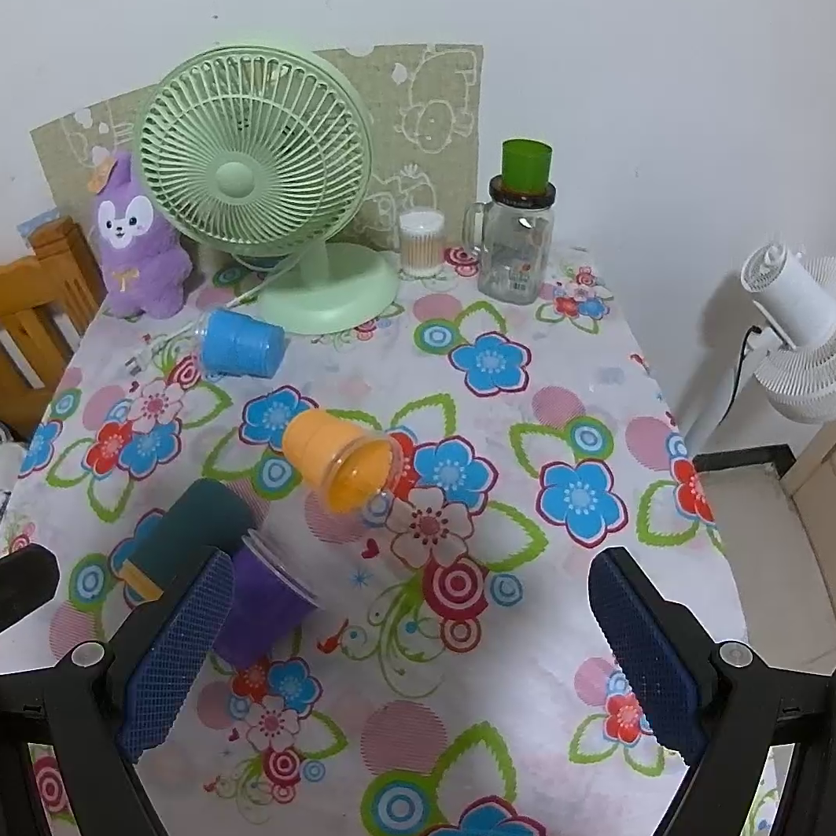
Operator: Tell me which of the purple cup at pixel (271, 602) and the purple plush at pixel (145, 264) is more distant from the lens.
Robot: The purple plush.
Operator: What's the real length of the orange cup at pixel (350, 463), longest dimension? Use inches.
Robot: Approximately 3.5 inches.
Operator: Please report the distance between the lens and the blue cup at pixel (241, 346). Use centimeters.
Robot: Approximately 45.9 centimeters.
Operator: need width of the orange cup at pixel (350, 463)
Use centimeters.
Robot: Approximately 6.1 centimeters.
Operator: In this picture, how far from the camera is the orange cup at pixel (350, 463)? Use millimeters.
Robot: Approximately 370 millimeters.
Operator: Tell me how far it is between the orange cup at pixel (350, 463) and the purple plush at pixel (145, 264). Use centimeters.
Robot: Approximately 39.5 centimeters.
